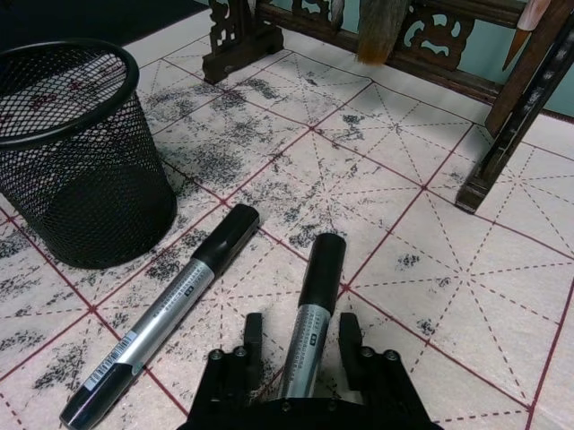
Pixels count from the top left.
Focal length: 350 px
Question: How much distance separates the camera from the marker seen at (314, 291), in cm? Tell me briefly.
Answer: The camera is separated from the marker seen at (314, 291) by 18.3 centimeters.

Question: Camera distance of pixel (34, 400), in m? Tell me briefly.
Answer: The camera is separated from pixel (34, 400) by 0.164 meters.

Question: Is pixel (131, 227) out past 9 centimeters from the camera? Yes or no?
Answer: yes

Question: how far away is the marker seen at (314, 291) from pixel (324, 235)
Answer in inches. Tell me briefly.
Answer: Pixel (324, 235) and the marker seen at (314, 291) are 1.4 inches apart.

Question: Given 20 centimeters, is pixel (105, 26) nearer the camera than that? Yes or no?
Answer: no

